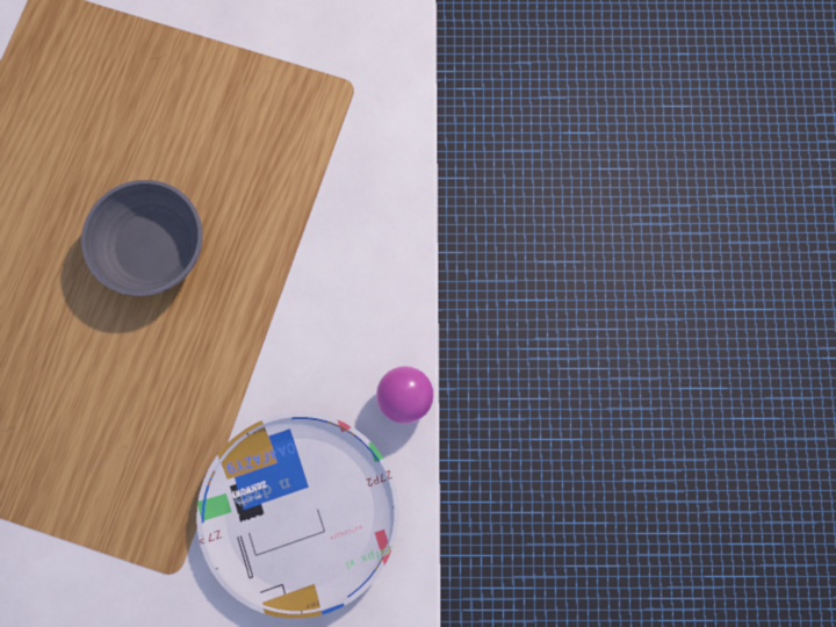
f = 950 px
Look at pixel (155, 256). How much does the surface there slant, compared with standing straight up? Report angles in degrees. 90
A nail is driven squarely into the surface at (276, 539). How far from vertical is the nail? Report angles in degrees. 0
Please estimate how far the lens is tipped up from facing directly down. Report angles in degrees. 12
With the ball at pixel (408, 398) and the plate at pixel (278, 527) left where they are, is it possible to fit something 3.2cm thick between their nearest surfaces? no
